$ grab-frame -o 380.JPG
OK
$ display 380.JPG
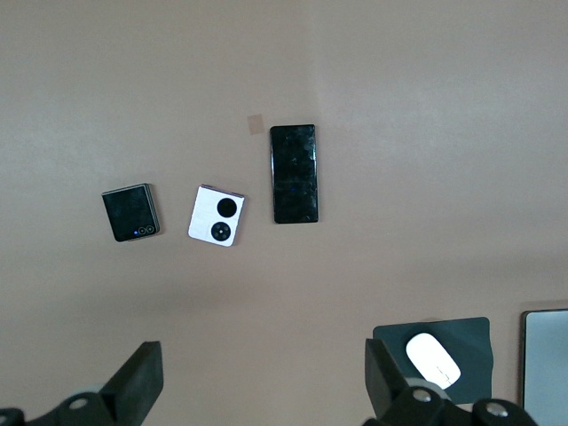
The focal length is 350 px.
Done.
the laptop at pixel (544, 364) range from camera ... 0.600 m.
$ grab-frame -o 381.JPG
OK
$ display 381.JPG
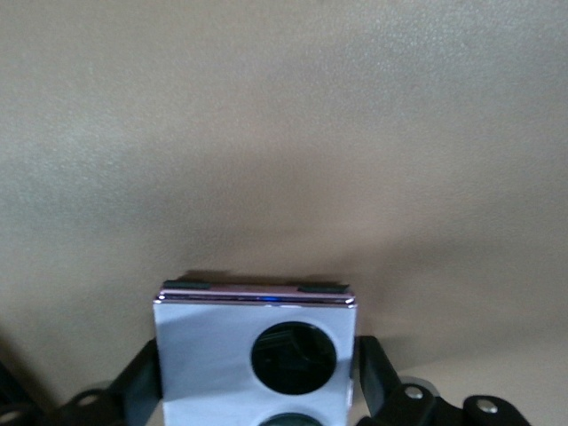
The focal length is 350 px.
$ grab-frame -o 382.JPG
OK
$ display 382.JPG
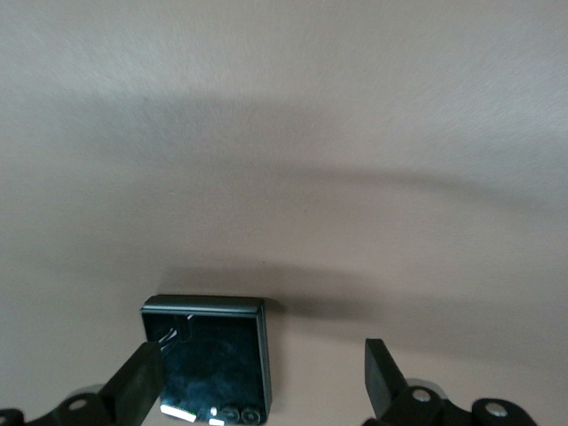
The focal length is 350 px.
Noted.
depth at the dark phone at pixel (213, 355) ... 0.204 m.
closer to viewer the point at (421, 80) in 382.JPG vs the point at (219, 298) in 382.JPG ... The point at (421, 80) in 382.JPG.
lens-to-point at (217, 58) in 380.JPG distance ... 0.535 m.
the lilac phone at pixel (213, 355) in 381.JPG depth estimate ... 0.128 m.
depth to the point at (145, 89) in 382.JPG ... 0.179 m.
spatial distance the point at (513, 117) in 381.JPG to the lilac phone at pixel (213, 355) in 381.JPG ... 0.136 m.
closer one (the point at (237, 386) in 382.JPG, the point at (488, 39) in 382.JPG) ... The point at (488, 39) in 382.JPG.
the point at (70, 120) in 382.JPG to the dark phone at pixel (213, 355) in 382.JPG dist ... 0.158 m.
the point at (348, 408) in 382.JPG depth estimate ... 0.216 m.
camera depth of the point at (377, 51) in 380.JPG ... 0.538 m.
